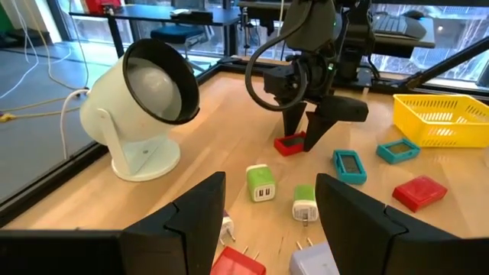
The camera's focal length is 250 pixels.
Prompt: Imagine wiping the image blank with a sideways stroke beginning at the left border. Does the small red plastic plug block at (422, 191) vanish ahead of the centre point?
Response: no

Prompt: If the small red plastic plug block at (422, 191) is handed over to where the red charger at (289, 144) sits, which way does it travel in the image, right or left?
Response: left

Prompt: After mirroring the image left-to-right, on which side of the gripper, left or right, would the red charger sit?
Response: left

